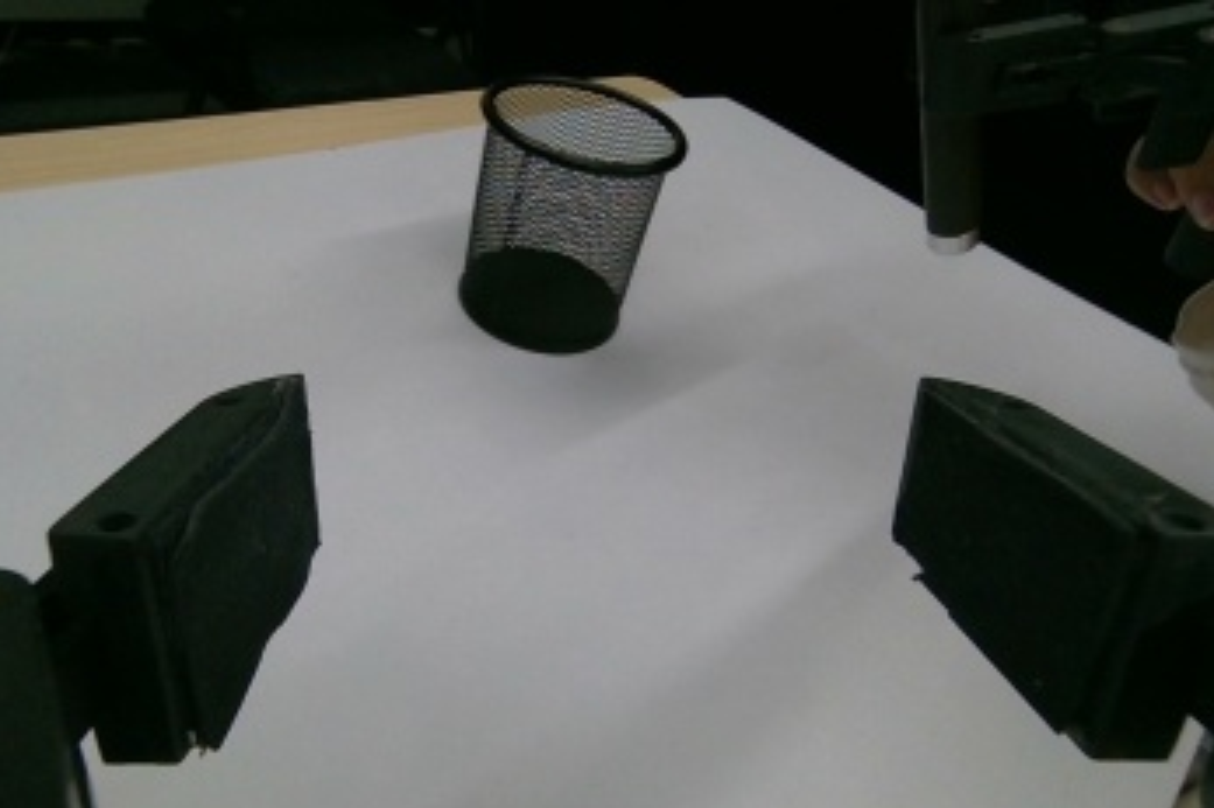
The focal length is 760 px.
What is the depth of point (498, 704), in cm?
23.3
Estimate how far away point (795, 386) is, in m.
0.387
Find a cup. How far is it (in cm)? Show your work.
Position in the image: (547, 250)
Edges: (557, 350), (587, 82)
Span in the image = sqrt((587 - 557)**2 + (350 - 82)**2) = 270 px
Actual span ~ 12.6 cm
Depth = focal length * actual span / span in the image = 760 * 12.6 / 270 = 35.5 cm
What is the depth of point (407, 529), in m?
0.272
